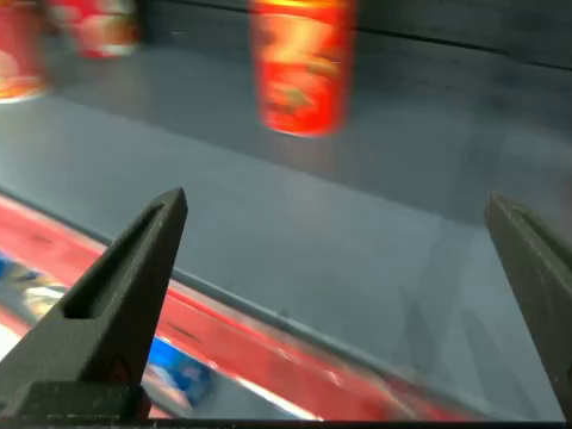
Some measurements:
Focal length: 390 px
What distance separates the surface at 23,94 from the camera? Answer in mm.
approx. 451 mm
Check whether the distance from the camera to the surface at 294,330 exceeds 100 mm. Return a boolean.
true
Does the surface at 293,242 or the surface at 126,204 sit farther from the camera?
the surface at 126,204
What's the camera's distance to the surface at 311,97? Answer in mm.
approx. 357 mm
Estimate the distance that separates the surface at 126,204 and the surface at 184,110. Answer in mm.
approx. 148 mm
distance from camera to the surface at 447,399? Answer in mm.
approx. 202 mm
Along the viewing direction, how far away is the surface at 184,110? Answer in mm.
approx. 429 mm
